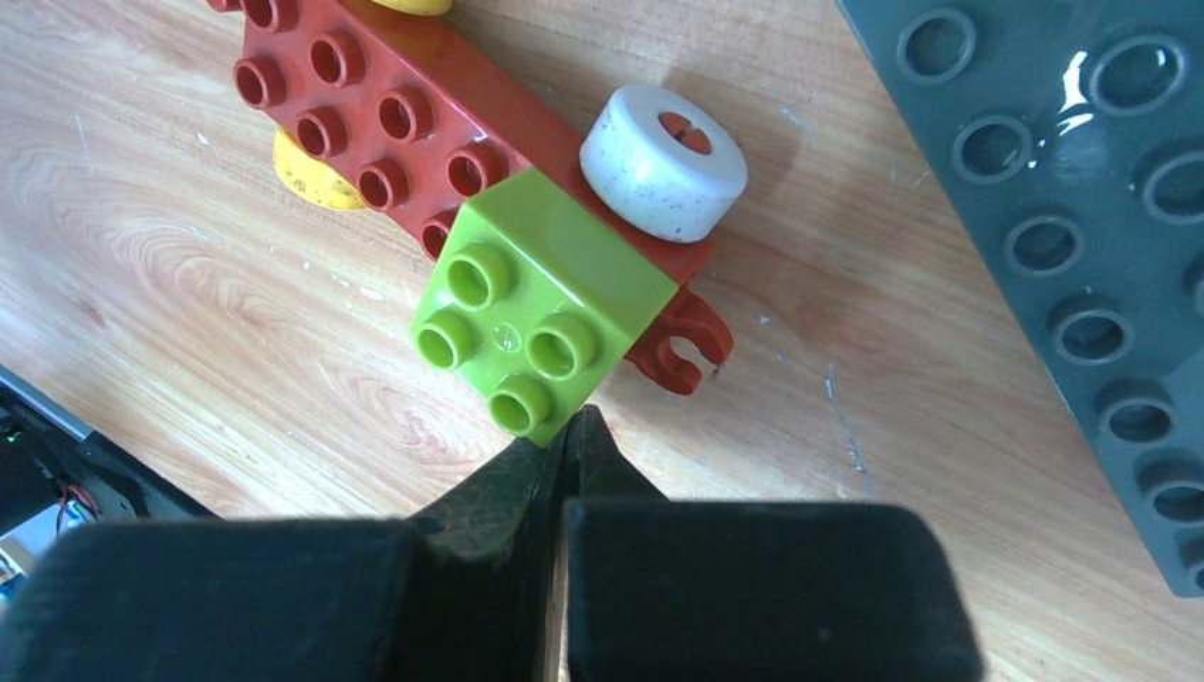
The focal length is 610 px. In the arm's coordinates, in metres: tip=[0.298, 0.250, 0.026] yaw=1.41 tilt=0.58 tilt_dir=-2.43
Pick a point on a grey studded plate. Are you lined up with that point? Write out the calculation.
Grey studded plate: at (1079, 215)
Going straight down, the gripper lands at: (592, 388)
Offset right in the image ≈ 0.084 m
Offset up in the image ≈ 0.061 m
Image right, in the arm's axes = (cos(yaw), sin(yaw)) = (cos(1.41), sin(1.41)) = (0.160, 0.987)
Image up, in the arm's axes = (-sin(yaw), cos(yaw)) = (-0.987, 0.160)
Move = offset right * image right + offset up * image up = 0.084 * (0.160, 0.987) + 0.061 * (-0.987, 0.160) = (-0.047, 0.093) m
Goal = tip + move = (0.298, 0.250) + (-0.047, 0.093) = (0.251, 0.343) m
Length of the move = sqrt((-0.047)^2 + 0.093^2) = 0.104 m
Lined up (within 0.02 m)? 0.104 >= 0.02, so no
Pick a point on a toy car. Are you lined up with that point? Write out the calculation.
Toy car: at (548, 306)
Going straight down, the gripper lands at: (592, 388)
Offset right in the image ≈ 0.019 m (measured in the arm's xy plane; from this camera angle, the point appears left of the landing spot)
Offset up in the image ≈ 0.050 m
Image right, in the arm's axes = (cos(yaw), sin(yaw)) = (cos(1.41), sin(1.41)) = (0.160, 0.987)
Image up, in the arm's axes = (-sin(yaw), cos(yaw)) = (-0.987, 0.160)
Move = offset right * image right + offset up * image up = 0.019 * (0.160, 0.987) + 0.050 * (-0.987, 0.160) = (-0.046, 0.027) m
Goal = tip + move = (0.298, 0.250) + (-0.046, 0.027) = (0.252, 0.277) m
Length of the move = sqrt((-0.046)^2 + 0.027^2) = 0.053 m
Lined up (within 0.02 m)? 0.053 >= 0.02, so no
